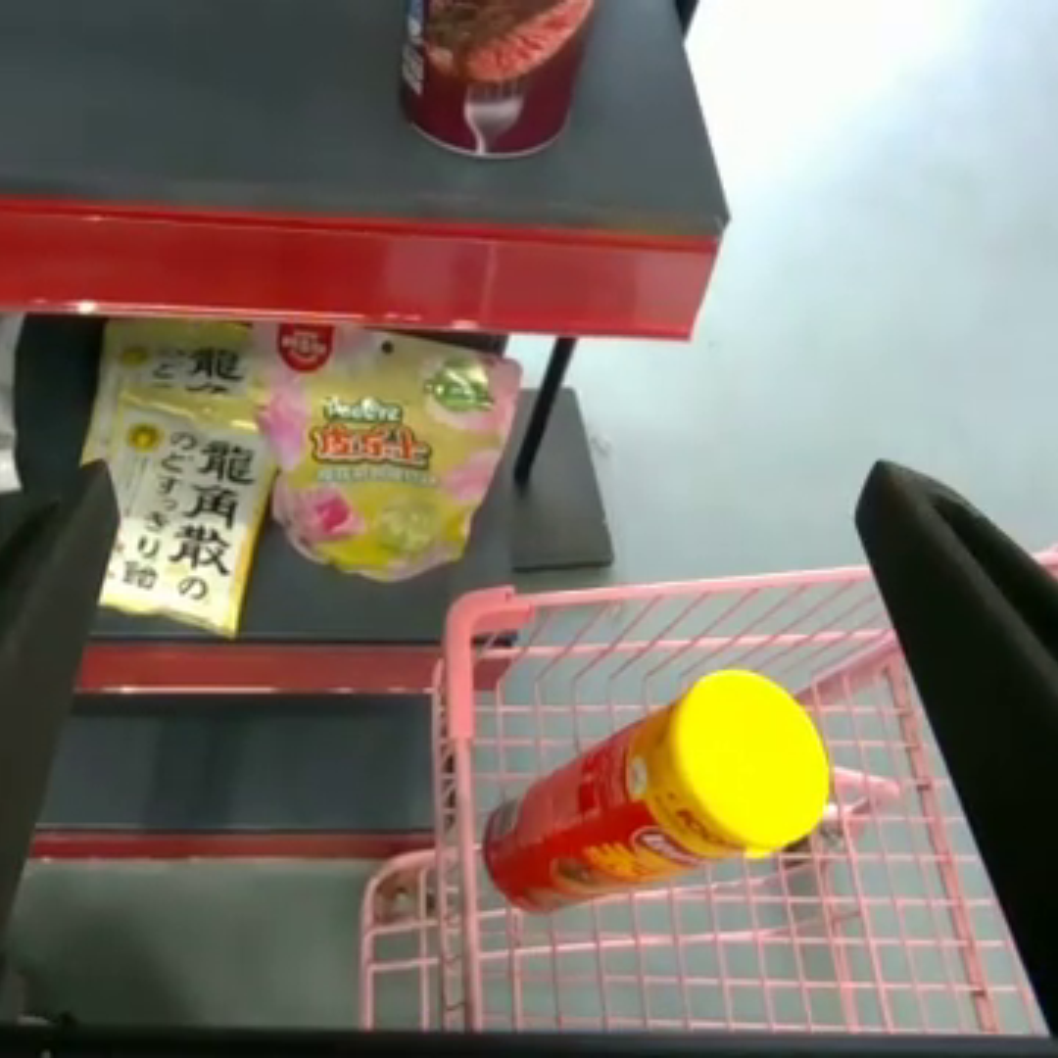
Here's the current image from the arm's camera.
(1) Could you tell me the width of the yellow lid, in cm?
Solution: 6.6cm.
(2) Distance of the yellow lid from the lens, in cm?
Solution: 37.5cm.
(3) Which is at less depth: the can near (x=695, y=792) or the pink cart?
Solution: The can.
